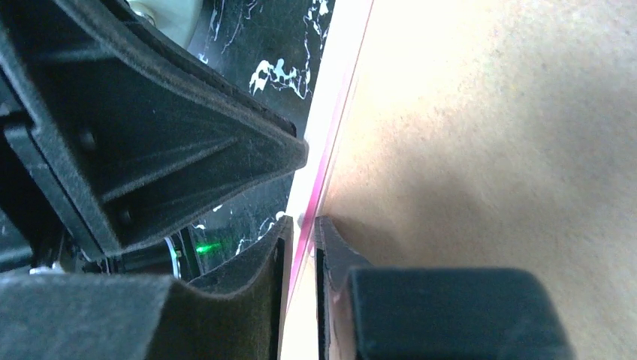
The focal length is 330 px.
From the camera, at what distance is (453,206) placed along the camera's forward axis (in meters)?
0.103

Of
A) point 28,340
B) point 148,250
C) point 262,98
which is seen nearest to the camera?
point 28,340

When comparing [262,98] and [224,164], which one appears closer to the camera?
[224,164]

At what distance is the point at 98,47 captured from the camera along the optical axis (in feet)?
0.251

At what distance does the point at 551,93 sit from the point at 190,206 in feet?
0.383

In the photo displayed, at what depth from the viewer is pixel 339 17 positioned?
12.7cm

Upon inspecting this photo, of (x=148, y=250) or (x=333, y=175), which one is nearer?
(x=333, y=175)

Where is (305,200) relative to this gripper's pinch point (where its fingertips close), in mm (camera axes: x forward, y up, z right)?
(8, 9, 1)

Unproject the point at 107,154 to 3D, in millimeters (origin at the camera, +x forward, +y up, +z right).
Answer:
(98, 9, -64)

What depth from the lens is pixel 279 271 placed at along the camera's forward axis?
0.101 metres

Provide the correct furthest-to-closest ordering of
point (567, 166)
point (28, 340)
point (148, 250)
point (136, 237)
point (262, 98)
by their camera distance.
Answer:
point (148, 250) → point (262, 98) → point (136, 237) → point (567, 166) → point (28, 340)

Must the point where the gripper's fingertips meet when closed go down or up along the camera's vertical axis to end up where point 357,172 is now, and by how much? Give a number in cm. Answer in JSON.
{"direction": "up", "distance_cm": 2.2}

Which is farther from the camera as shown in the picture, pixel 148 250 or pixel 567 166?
pixel 148 250

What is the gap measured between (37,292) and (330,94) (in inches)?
4.70

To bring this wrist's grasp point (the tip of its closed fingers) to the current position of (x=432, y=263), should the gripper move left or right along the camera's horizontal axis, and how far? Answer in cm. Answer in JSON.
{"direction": "right", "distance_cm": 4.7}

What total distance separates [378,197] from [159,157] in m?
0.079

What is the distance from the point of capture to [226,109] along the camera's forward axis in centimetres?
10.6

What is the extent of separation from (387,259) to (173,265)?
29.0 centimetres

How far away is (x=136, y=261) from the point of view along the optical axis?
329 mm

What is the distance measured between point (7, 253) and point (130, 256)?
0.911 ft

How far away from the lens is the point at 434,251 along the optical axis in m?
0.110

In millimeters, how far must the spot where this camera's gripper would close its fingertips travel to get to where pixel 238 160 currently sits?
44

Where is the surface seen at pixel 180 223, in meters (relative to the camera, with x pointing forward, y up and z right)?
(0.116, -0.014, -0.049)

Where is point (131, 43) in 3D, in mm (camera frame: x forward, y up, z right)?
(79, 35, -46)

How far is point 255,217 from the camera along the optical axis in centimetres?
23.0

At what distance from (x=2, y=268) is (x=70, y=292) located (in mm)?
77

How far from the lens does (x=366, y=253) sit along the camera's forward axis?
135mm
